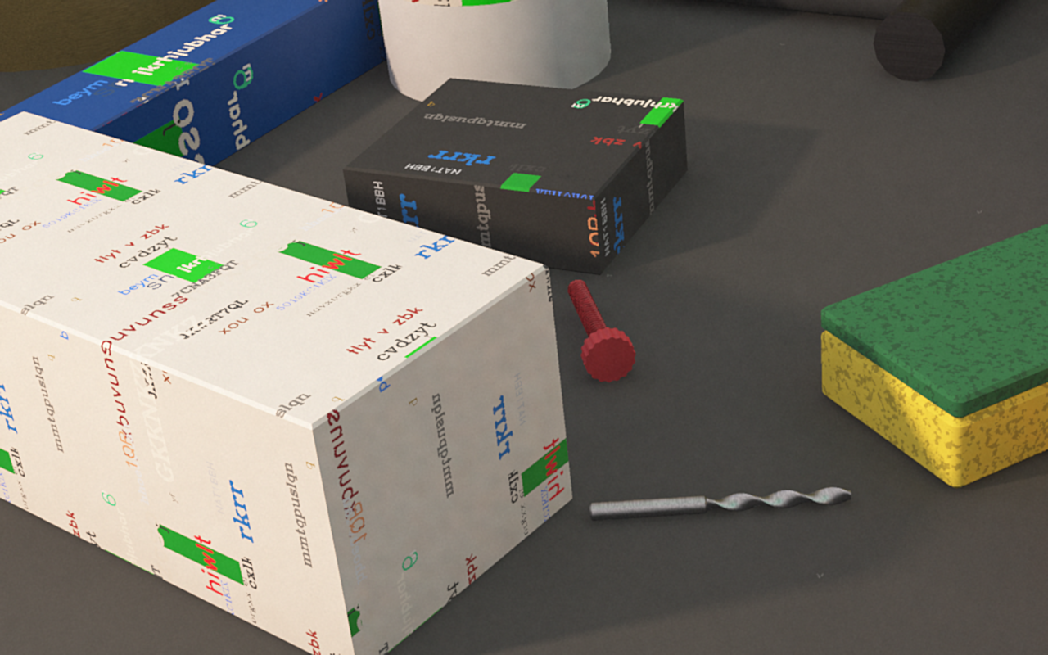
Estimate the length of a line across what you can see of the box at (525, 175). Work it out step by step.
True size ~ 10.4 cm
Opposite edges: (354, 160), (671, 189)
Size in the image = sqrt((671 - 354)**2 + (189 - 160)**2) = 318 px
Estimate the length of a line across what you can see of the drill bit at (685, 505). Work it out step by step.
True size ~ 6.4 cm
Opposite edges: (590, 511), (850, 495)
Size in the image = sqrt((850 - 590)**2 + (511 - 495)**2) = 260 px
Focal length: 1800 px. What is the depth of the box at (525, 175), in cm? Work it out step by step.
Depth = focal length * true size / size in the image = 1800 * 10.4 / 318 = 58.9 cm
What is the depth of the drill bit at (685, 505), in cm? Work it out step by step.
Depth = focal length * true size / size in the image = 1800 * 6.4 / 260 = 44.3 cm
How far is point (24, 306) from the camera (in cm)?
42.7
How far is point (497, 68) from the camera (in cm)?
66.7
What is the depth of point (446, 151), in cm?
57.8
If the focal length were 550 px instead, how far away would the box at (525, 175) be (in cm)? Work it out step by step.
Depth = focal length * true size / size in the image = 550 * 10.4 / 318 = 18.0 cm
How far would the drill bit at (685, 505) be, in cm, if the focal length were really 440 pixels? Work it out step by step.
Depth = focal length * true size / size in the image = 440 * 6.4 / 260 = 10.8 cm
